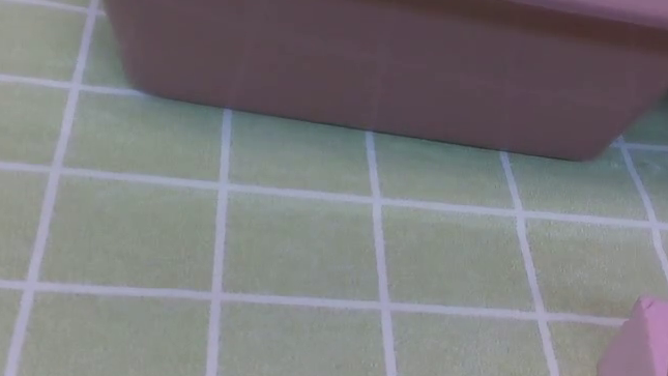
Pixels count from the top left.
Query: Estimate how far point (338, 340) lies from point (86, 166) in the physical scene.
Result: 93 millimetres
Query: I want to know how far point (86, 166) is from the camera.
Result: 284 millimetres
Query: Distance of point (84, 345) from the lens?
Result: 245 millimetres
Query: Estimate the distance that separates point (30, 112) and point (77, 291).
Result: 69 millimetres
